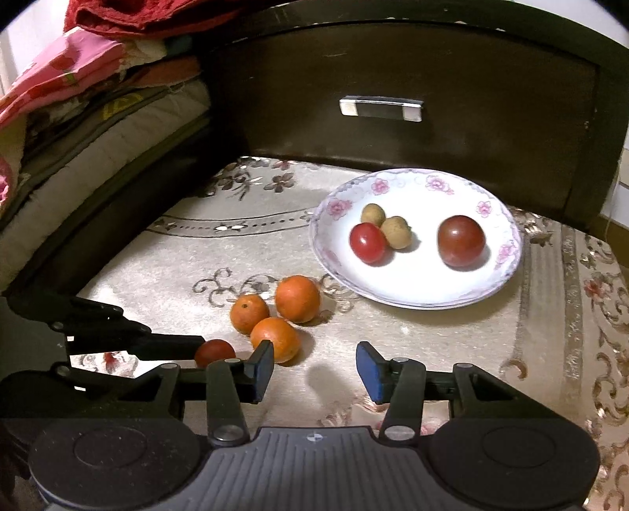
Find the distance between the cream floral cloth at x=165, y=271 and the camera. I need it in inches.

I'd estimate 11.1 inches.

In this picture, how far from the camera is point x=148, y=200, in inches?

Roughly 13.6 inches from the viewpoint.

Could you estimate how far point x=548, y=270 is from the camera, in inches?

It's about 8.0 inches away.

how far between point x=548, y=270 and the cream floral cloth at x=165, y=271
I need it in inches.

It comes to 15.0 inches.

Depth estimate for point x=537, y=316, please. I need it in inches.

That's 7.0 inches.

